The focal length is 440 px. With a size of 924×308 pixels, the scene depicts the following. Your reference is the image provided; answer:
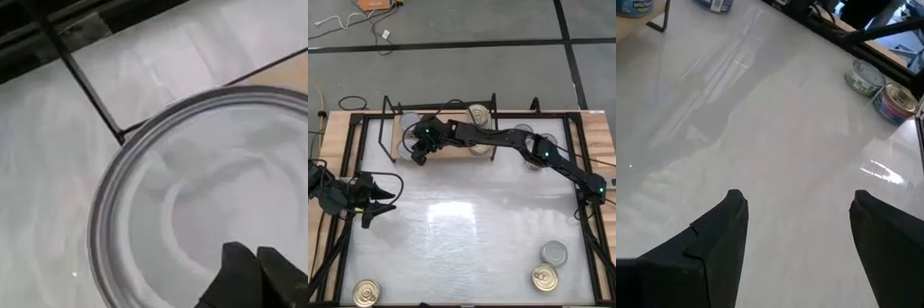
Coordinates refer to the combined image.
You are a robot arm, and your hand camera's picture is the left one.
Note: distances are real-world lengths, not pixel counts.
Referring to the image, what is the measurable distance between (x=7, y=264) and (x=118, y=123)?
0.336 feet

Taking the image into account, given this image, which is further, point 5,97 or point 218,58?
point 5,97

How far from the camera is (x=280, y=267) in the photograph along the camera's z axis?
87mm

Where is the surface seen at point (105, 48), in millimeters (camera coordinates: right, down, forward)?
(-32, -73, 315)

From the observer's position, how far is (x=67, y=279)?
227 mm

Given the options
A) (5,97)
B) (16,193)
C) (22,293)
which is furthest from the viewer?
(5,97)

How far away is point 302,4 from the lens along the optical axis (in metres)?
0.28

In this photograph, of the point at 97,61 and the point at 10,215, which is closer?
the point at 10,215

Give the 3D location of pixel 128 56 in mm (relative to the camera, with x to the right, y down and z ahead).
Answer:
(-16, -65, 302)

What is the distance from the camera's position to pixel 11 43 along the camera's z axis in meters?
0.33

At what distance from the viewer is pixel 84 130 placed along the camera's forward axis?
0.28 m

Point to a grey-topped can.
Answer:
[243, 202]

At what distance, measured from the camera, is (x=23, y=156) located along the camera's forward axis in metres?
0.28

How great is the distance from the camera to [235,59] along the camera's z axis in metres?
0.27

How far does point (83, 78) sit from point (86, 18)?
56 mm

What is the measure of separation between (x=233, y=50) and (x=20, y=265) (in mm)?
180

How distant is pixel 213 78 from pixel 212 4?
0.07 m

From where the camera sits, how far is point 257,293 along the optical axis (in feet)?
0.25
